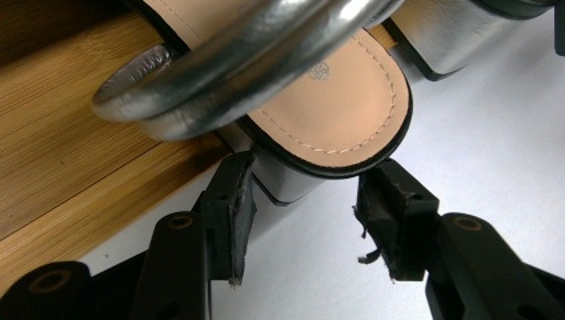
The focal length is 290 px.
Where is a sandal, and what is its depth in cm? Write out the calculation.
Pixel: (323, 132)
Edges: (153, 26), (396, 145)
Size in pixels = √((396 − 153)² + (145 − 26)²) = 271 px
True size ≈ 7.7 cm
Distance from the camera = focal length × true size / size in pixels = 290 × 7.7 / 271 = 8.2 cm
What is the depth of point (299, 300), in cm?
13.2
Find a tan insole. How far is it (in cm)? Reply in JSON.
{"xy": [335, 116], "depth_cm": 8.2}
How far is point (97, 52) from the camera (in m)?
0.128
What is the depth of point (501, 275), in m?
0.048
